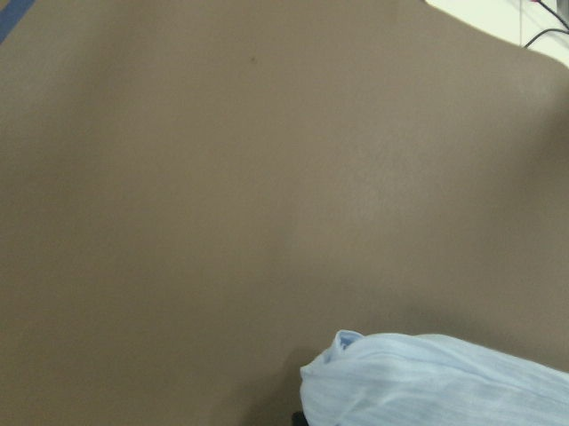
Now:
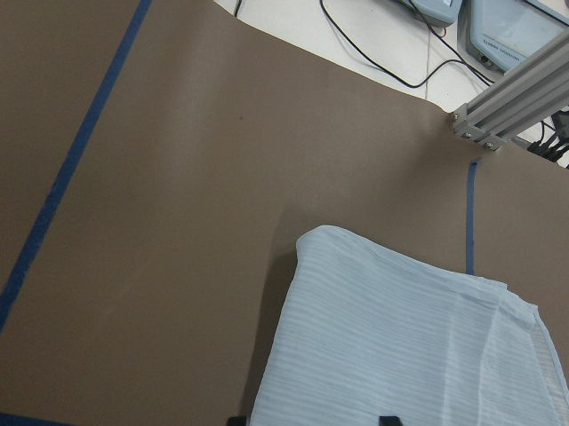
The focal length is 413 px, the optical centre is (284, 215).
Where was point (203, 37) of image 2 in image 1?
out of view
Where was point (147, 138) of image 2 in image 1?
[84, 80]
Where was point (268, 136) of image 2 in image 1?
[298, 90]
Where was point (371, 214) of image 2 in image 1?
[470, 226]
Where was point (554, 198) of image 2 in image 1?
out of view
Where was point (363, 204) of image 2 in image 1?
[456, 209]
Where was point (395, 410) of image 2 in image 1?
out of view
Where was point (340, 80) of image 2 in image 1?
[415, 18]
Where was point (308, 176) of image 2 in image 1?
[362, 157]
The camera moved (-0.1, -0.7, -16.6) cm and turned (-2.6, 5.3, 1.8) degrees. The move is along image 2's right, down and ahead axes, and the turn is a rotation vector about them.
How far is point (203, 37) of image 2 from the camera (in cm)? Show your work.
In image 1: out of view, so can't triangulate
Depth ~ 41.6 cm
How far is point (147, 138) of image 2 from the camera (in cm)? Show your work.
In image 1: (84, 80)
Lens distortion: small
Corrected for the turn = (84, 80) rotated by (2.6, -5.3, -1.8) degrees = (26, 59)
Parallax in x = 26 - 147 = -121 px
Pixels from centre = 26 - 284 = -258 px
Depth = (focal length * move right - pixels from centre * move ahead) / parallax = (413 * (-0.1) - (-258) * (-16.6)) / (-121) = (-41.3 - 4282.8) / (-121) = -4324.1 / (-121) = 35.7 cm
